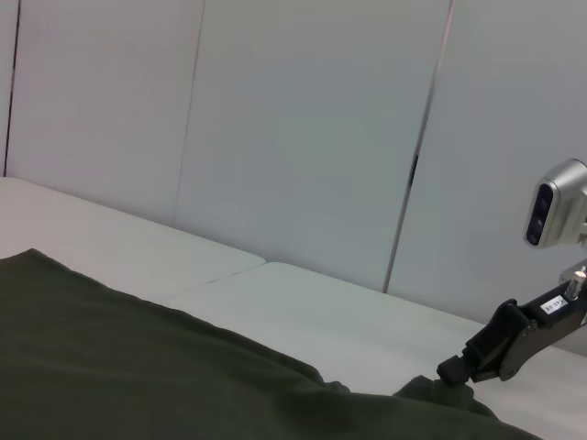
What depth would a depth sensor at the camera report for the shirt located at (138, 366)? 46.5 centimeters
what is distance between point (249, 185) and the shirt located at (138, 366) 48.6 centimeters
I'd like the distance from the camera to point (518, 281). 76.3 centimeters
